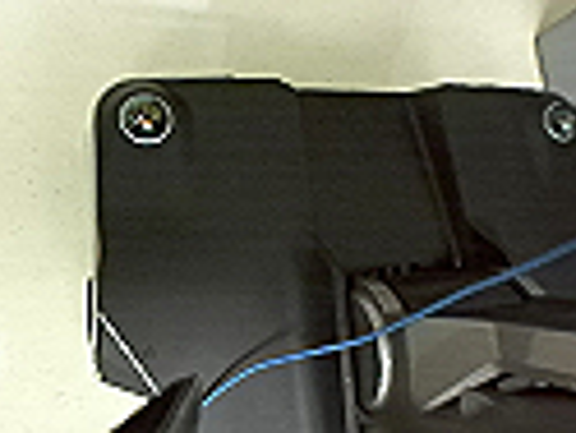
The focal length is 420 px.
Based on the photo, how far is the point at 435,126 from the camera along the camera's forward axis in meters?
0.546

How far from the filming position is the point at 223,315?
405 mm

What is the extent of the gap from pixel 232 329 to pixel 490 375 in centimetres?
22.0

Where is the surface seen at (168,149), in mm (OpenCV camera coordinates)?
(-126, -70, 433)

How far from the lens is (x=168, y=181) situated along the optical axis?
0.427 meters

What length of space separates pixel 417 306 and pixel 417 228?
0.582ft

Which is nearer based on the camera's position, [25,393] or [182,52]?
[25,393]

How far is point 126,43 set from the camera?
71.5cm

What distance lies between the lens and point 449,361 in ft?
1.029

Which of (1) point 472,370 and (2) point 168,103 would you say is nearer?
(1) point 472,370

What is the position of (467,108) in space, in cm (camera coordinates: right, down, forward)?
(22.9, -13.9, 55.2)

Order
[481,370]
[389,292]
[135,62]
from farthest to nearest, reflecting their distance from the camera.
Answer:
[135,62] → [389,292] → [481,370]

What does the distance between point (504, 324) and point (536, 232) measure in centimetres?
31.3

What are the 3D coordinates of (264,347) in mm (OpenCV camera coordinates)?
(-22, 125, 399)

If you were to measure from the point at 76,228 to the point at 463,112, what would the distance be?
592 millimetres

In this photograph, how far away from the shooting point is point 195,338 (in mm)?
394

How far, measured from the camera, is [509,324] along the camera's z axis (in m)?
0.275

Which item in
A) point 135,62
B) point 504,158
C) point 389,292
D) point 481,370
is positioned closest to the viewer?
point 481,370

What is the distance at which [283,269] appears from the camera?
1.403 feet

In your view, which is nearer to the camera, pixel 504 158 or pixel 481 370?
pixel 481 370

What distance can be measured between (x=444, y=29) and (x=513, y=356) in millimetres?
844

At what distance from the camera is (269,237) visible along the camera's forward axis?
1.431ft

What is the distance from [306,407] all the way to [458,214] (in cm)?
29.0
